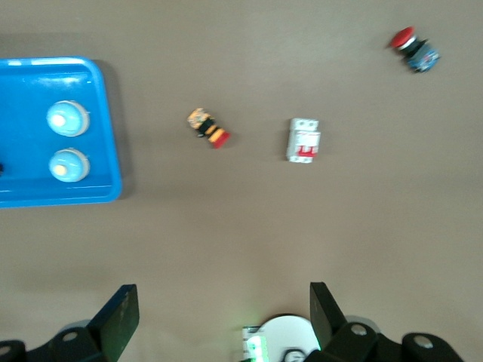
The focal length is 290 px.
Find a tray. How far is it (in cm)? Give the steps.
Position in the image: (98, 192)
Endpoints: (57, 57), (61, 204)
Size in the image = √((61 − 57)² + (204 − 57)²) = 147 px
Real size ≈ 26.8 cm
Distance = focal length × real size / size in the image = 290 × 26.8 / 147 = 52.9 cm
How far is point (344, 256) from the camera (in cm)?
64.7
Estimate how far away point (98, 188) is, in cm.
58.0
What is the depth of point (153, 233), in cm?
62.1
